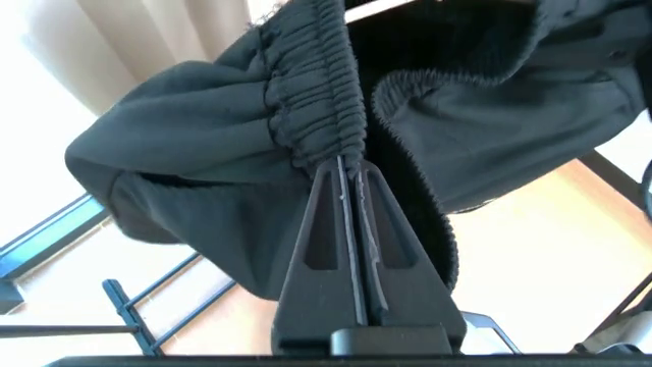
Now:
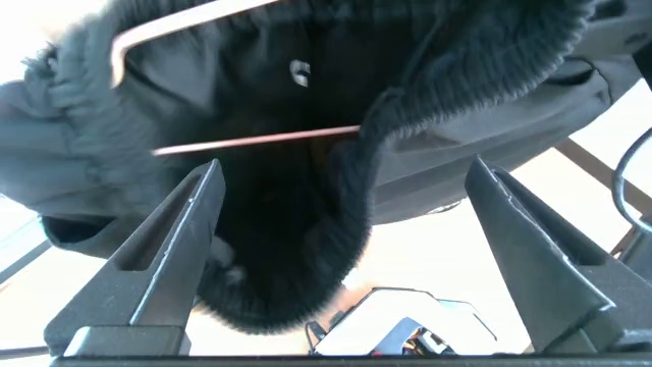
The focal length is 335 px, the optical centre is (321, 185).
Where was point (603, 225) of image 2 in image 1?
[634, 247]
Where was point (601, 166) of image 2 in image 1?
[635, 186]
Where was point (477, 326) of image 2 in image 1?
[496, 341]
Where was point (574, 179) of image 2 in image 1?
[604, 198]
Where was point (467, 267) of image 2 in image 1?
[487, 280]
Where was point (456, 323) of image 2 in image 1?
[476, 336]
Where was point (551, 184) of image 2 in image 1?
[580, 201]
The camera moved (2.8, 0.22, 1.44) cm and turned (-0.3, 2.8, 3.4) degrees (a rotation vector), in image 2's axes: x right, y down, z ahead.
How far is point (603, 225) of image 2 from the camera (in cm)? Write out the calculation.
In image 1: (634, 247)
Lens distortion: small
Without the rotation = (634, 247) rotated by (0.3, -2.8, -3.4) degrees = (607, 225)
Disparity in x = 607 - 603 = 4 px, too small to triangulate
Depth ≈ 135.5 cm
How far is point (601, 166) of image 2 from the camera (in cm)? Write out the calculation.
In image 1: (635, 186)
Lens distortion: small
Without the rotation = (635, 186) rotated by (0.3, -2.8, -3.4) degrees = (605, 167)
Disparity in x = 605 - 601 = 4 px, too small to triangulate
Depth ≈ 138.5 cm
